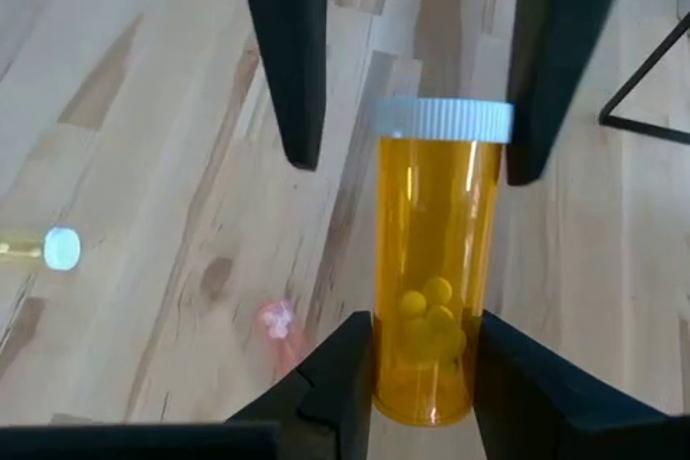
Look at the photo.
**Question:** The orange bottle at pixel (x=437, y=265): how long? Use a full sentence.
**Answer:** The estimated length of the orange bottle at pixel (x=437, y=265) is 64 millimeters.

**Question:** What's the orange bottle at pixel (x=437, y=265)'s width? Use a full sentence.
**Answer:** The width of the orange bottle at pixel (x=437, y=265) is 23 millimeters.

